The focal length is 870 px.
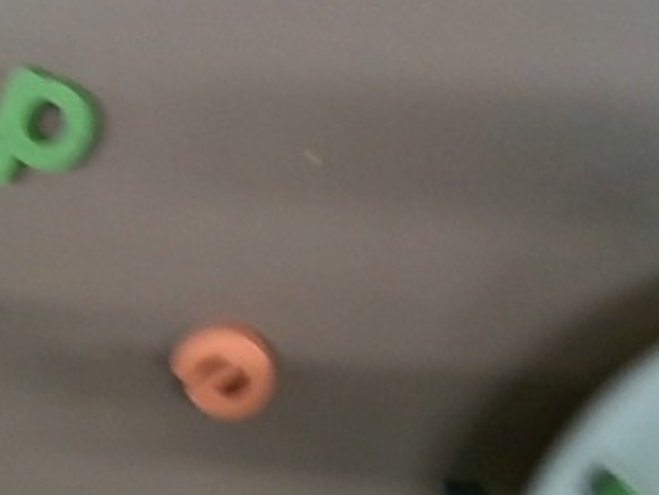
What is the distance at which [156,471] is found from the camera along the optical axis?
0.260m

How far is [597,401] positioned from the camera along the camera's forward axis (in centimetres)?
26.0

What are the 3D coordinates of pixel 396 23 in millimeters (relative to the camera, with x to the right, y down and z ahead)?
(17, -58, 224)

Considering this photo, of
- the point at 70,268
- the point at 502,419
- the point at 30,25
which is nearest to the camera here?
the point at 30,25

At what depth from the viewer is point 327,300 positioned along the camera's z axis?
0.246 metres

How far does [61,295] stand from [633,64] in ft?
0.546

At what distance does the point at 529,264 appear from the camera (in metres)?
0.246

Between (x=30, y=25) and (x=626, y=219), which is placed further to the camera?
(x=626, y=219)

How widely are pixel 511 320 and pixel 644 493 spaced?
6.6 cm

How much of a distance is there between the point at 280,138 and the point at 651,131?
98 mm

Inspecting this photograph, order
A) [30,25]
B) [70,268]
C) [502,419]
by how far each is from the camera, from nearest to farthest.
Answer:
[30,25] → [70,268] → [502,419]

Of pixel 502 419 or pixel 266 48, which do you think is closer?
pixel 266 48

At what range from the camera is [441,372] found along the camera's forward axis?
0.255 m

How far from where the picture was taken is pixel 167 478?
0.261 m

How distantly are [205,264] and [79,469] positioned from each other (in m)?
0.075

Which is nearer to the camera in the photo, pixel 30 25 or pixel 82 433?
pixel 30 25

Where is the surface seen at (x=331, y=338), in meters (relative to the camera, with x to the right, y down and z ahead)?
(0.000, 0.025, 0.250)

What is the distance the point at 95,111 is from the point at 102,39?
0.019 meters

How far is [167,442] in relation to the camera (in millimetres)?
257

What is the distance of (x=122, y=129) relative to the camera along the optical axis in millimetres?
228

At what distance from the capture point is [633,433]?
10.10 inches

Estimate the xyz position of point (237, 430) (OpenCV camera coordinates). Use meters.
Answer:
(-0.027, 0.053, 0.257)

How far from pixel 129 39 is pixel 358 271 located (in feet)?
0.290
